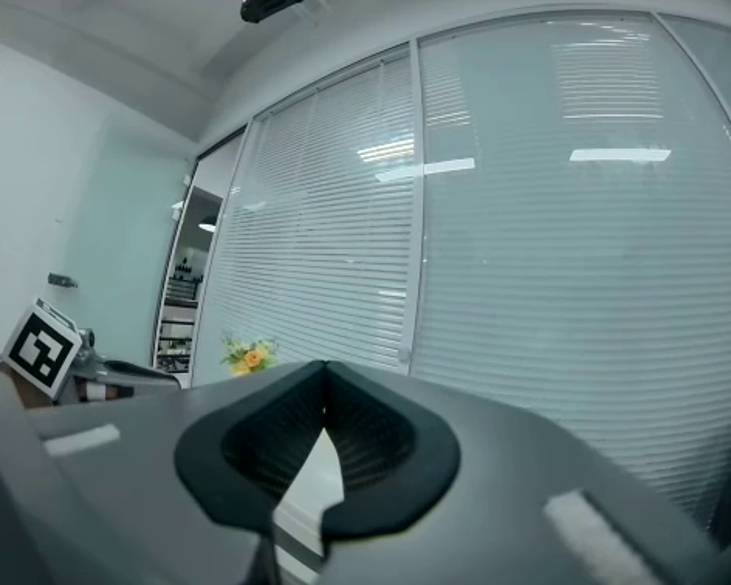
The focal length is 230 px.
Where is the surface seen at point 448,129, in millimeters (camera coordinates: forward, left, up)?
(590, -268, 474)

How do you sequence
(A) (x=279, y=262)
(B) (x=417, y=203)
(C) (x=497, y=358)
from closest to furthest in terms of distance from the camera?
1. (C) (x=497, y=358)
2. (B) (x=417, y=203)
3. (A) (x=279, y=262)

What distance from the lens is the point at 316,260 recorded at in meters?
0.783

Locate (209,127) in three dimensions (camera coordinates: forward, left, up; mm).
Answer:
(1529, 1433, 1514)

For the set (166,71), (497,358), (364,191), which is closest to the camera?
(497,358)

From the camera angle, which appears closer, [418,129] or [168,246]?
[418,129]

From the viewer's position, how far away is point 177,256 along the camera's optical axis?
5.607 feet

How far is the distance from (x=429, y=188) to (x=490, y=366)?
0.472m

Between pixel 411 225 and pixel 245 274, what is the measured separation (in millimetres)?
748

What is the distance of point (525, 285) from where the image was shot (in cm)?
49.0

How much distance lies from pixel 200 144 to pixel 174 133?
27.6 centimetres

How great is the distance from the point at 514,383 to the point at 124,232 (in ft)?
7.760

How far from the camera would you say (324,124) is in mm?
862

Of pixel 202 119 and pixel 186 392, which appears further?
pixel 202 119

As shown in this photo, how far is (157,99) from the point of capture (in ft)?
3.771

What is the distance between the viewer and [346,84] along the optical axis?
0.839 meters

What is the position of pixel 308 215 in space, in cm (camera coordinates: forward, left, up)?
(82.4, 20.9, 28.6)

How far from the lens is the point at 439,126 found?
0.604m

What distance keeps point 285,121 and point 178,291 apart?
5.946 ft

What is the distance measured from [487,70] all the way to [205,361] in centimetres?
171.0

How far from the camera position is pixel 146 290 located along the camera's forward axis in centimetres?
141.8

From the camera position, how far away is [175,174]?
4.791 feet
